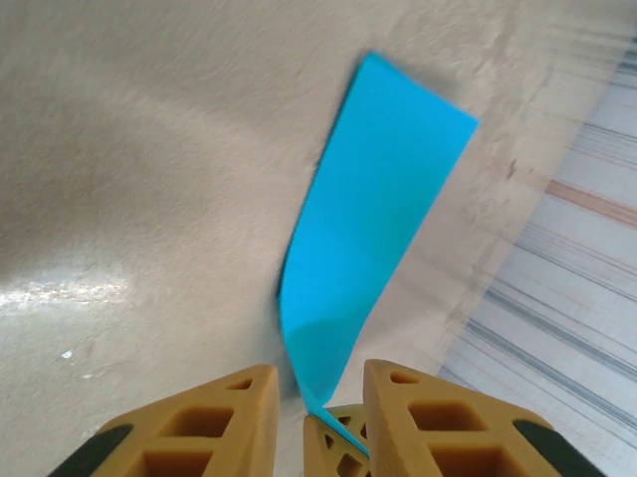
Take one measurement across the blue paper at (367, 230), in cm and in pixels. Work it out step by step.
Physical size ≈ 16.4 cm
Edges: (307, 408), (417, 85)
Size in pixels = sqrt((417 - 307)^2 + (408 - 85)^2) = 341 px
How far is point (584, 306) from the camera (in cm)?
65.2
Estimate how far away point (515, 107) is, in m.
0.29
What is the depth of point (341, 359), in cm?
25.5
